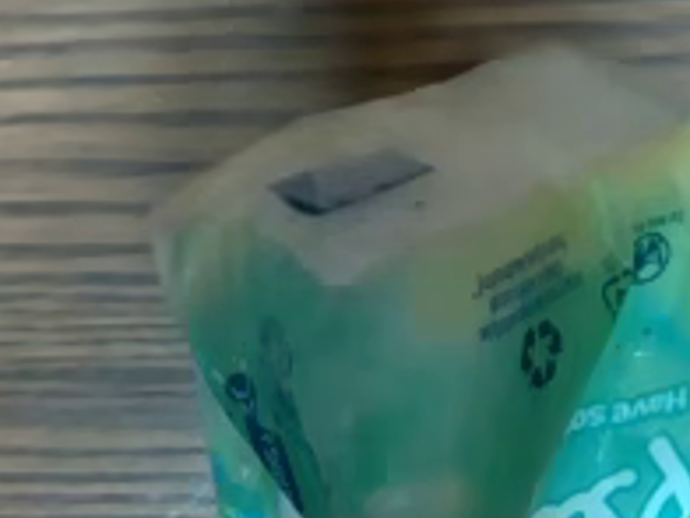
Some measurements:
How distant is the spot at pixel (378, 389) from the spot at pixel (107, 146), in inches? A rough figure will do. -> 3in
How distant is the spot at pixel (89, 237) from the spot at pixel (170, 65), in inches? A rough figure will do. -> 1in
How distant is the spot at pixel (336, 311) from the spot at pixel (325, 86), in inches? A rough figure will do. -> 3in
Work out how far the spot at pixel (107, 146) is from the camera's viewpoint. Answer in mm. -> 152mm
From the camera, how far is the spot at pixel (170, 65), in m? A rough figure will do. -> 0.15m
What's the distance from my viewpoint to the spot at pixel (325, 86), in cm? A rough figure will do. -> 15cm
